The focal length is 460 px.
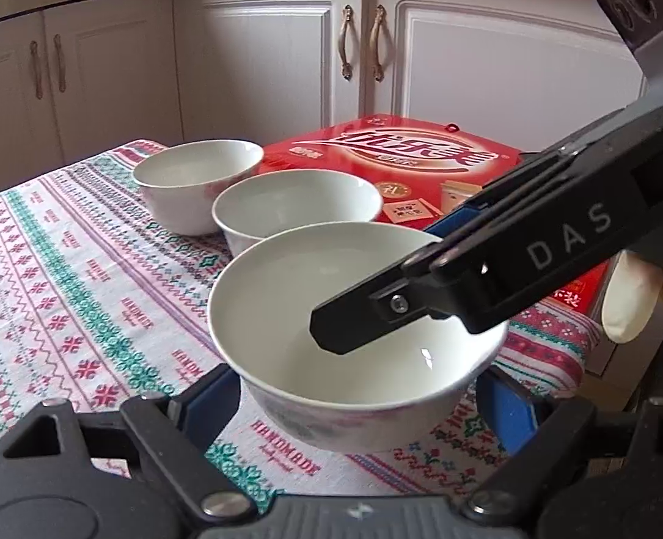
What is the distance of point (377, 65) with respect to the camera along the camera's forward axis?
2.540 ft

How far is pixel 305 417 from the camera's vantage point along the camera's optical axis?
0.122m

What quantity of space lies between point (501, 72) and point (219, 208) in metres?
0.555

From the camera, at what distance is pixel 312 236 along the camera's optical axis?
0.648ft

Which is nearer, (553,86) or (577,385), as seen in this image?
(577,385)

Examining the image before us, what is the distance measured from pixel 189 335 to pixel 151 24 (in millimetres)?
1095

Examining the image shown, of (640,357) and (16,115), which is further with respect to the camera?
(16,115)

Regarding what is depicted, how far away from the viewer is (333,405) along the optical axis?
0.114 meters

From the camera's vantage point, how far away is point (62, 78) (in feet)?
2.926

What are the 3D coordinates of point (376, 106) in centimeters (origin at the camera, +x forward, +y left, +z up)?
(82.3, -8.2, 31.0)

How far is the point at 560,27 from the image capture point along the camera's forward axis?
1.779 ft

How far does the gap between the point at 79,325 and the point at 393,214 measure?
0.922 feet

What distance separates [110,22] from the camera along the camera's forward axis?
924 millimetres

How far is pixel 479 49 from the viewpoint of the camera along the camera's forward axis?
0.641 m

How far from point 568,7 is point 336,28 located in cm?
42.7

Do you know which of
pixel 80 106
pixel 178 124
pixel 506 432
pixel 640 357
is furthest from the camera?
pixel 178 124

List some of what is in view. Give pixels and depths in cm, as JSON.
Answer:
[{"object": "patterned tablecloth", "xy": [58, 304], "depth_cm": 28.1}, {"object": "white bowl", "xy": [344, 379], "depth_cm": 17.3}]

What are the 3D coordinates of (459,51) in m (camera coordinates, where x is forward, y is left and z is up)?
(0.666, -0.207, 0.358)
